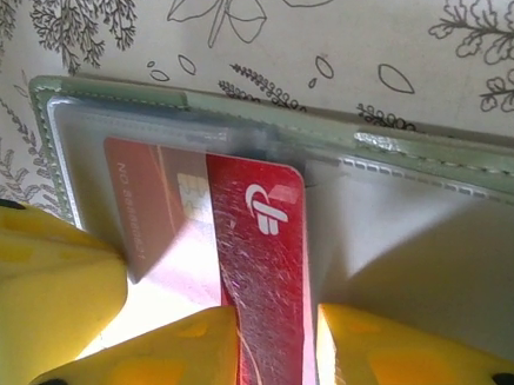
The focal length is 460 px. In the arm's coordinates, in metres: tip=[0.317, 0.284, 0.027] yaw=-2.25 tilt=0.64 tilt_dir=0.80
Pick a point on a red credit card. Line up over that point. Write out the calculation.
Red credit card: pixel (259, 223)
Spot straight below the gripper: (284, 319)
Offset right in the picture ≈ -0.005 m
Offset up in the picture ≈ 0.022 m
Picture right, in the arm's axes = (cos(yaw), sin(yaw)) = (cos(-2.25), sin(-2.25)) = (-0.628, -0.778)
Picture up, in the arm's axes = (-sin(yaw), cos(yaw)) = (0.778, -0.628)
Move = offset right * picture right + offset up * picture up = -0.005 * (-0.628, -0.778) + 0.022 * (0.778, -0.628) = (0.020, -0.010) m
New position = tip + move = (0.317, 0.284) + (0.020, -0.010) = (0.337, 0.274) m
Length of the move = sqrt(0.020^2 + (-0.010)^2) = 0.022 m
Lined up before moving (within 0.02 m)? 0.022 >= 0.02, so no
